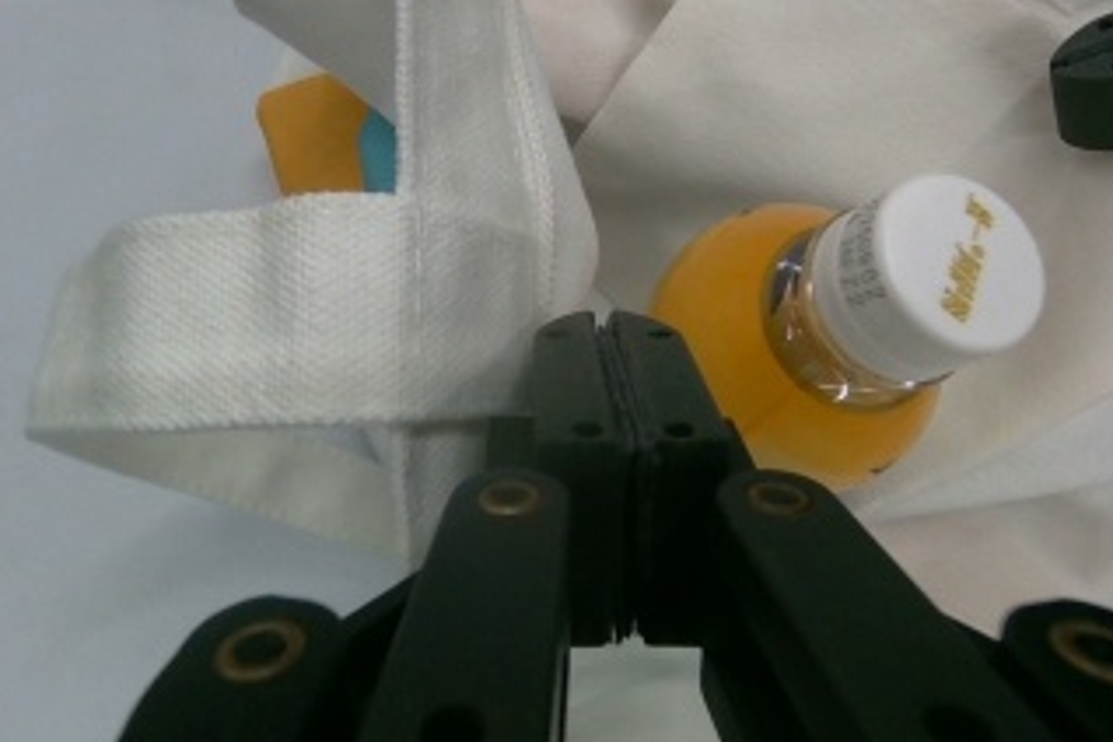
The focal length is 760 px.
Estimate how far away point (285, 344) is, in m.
0.082
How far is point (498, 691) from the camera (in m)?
0.051
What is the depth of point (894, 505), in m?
0.200
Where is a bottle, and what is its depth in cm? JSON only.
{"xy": [831, 306], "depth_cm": 12.2}
